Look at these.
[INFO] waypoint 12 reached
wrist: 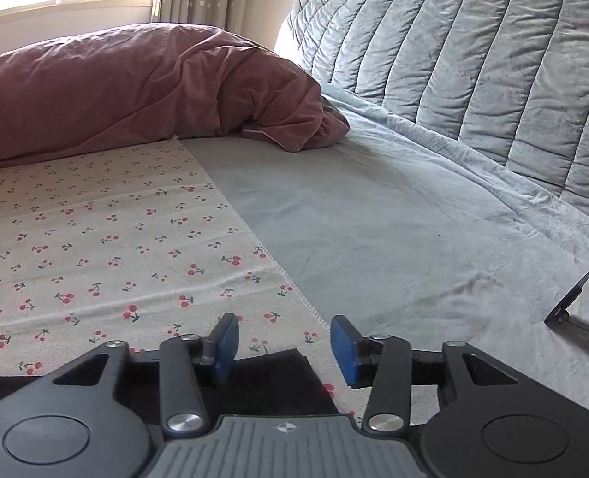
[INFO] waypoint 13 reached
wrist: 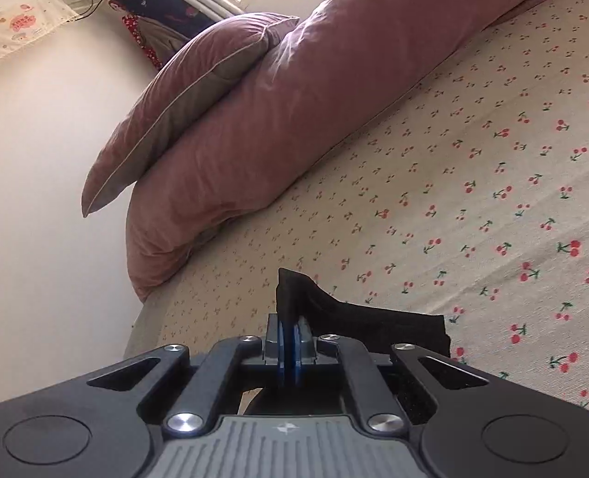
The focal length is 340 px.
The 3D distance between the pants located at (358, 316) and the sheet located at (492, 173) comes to 21.3 centimetres.
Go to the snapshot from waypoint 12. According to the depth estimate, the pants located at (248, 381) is 19.1 centimetres from the camera.
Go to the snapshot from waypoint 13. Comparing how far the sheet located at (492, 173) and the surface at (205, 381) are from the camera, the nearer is the surface at (205, 381).
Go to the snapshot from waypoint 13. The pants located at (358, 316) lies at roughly 15.3 centimetres from the camera.
